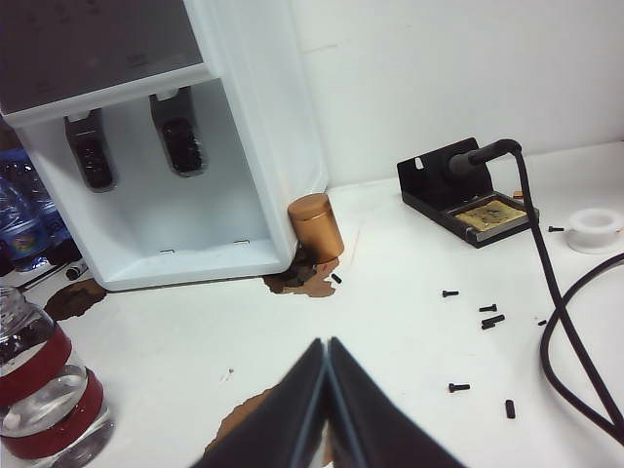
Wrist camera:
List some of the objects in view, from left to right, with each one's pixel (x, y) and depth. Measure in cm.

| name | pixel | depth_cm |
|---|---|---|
| blue plastic water bottle | [23, 238] | 67.1 |
| clear glass jar | [55, 411] | 28.8 |
| white water dispenser | [174, 141] | 42.8 |
| copper metal cup | [312, 217] | 46.5 |
| black soldering iron | [460, 166] | 46.4 |
| black screw | [510, 409] | 27.5 |
| white plastic spool | [593, 230] | 39.6 |

